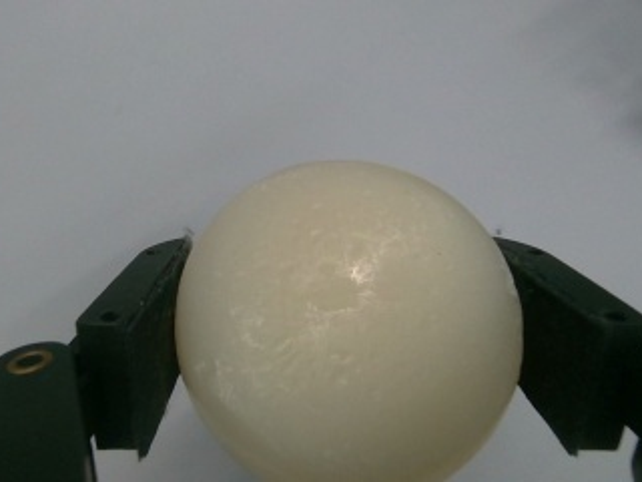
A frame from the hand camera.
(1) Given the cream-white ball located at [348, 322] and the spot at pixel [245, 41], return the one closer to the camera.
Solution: The cream-white ball located at [348, 322]
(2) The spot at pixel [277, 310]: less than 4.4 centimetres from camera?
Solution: Nope
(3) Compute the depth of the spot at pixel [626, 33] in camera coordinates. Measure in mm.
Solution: 265 millimetres
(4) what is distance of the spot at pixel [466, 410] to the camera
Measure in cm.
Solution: 7.1 centimetres
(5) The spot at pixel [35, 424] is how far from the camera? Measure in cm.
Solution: 5.0 centimetres
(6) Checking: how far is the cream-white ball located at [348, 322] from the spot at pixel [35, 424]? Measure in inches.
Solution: 1.8 inches
